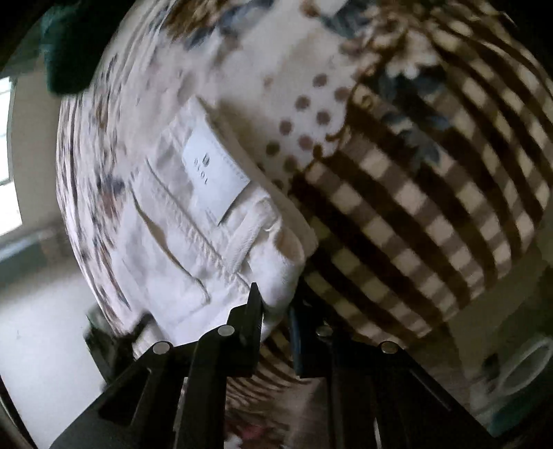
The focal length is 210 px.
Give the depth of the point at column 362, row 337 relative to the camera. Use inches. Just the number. 5.5
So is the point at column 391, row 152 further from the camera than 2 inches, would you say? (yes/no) Yes.
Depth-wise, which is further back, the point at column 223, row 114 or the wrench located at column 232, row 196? Not in view.
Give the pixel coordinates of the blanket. column 414, row 207
